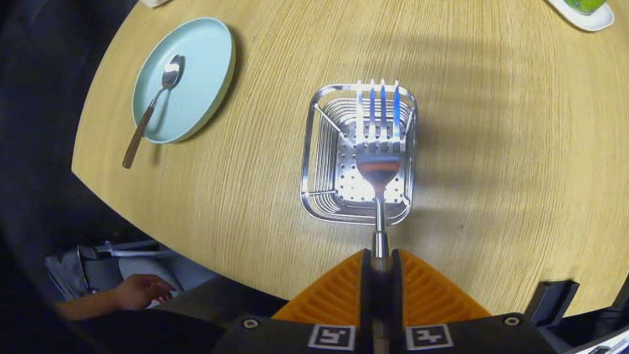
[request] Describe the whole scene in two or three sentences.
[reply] A gripper with orange fingers holds a metal fork over a wire basket on a light wood-grain table. A pale blue plate with a spoon sits to the left, and part of a white dish with something green shows at the top right corner. A person's hand is visible beyond the table's edge at the lower left.
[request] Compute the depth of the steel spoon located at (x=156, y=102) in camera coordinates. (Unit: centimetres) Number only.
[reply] 36.8
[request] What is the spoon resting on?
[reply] The spoon is resting on the light blue plate, with its handle sticking out over the edge.
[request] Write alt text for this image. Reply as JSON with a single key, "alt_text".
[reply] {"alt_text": "A gripper with orange fingers holding a fork above a metal basket on a wooden table, with a spoon on a light blue plate nearby."}
